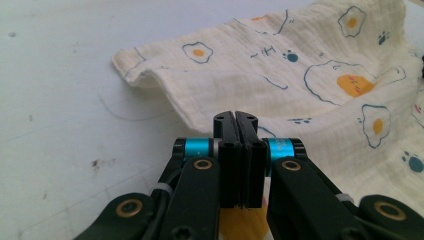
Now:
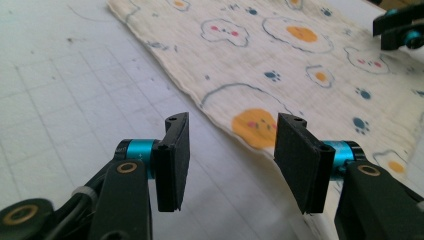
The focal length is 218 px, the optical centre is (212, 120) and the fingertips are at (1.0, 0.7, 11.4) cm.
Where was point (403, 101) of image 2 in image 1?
out of view
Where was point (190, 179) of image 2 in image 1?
out of view
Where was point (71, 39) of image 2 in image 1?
[97, 162]
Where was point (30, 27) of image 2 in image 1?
[50, 144]
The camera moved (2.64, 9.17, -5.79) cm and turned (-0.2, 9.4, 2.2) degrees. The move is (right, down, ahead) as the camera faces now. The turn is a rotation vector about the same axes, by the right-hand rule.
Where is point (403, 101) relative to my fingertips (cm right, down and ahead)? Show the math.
Same point in image 1: out of view, so can't triangulate
Depth ≈ 22.1 cm
Right of the camera ≈ 19.6 cm
Down from the camera ≈ -1.9 cm
Offset = (right, down, depth) - fingertips = (19.6, -1.9, 22.1) - (1.0, 0.7, 11.4) = (18.6, -2.6, 10.7) cm
Between the fingers? no
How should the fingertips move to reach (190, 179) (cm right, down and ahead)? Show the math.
Same point in image 1: out of view, so can't triangulate
Depth ≈ 12.2 cm
Right of the camera = (x - centre x) * depth / focal length = (190 - 212) * 12.2 / 218 = -1.2 cm
Down from the camera = (y - centre y) * depth / focal length = (179 - 120) * 12.2 / 218 = 3.3 cm
Offset = (right, down, depth) - fingertips = (-1.2, 3.3, 12.2) - (1.0, 0.7, 11.4) = (-2.2, 2.6, 0.8) cm
Between the fingers? no
